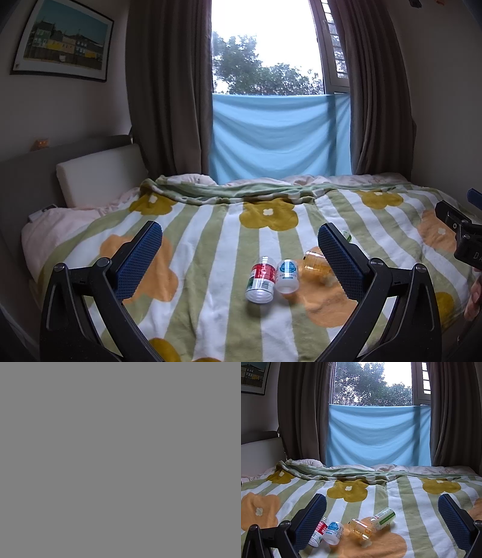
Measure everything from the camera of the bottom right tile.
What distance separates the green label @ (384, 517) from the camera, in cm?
47 cm.
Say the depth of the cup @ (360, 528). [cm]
It's 43 cm away.
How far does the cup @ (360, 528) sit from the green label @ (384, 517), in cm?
My estimate is 10 cm.
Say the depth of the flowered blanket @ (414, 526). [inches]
18 in from the camera.
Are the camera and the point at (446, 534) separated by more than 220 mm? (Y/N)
Y
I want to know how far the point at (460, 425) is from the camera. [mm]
It's about 966 mm away.
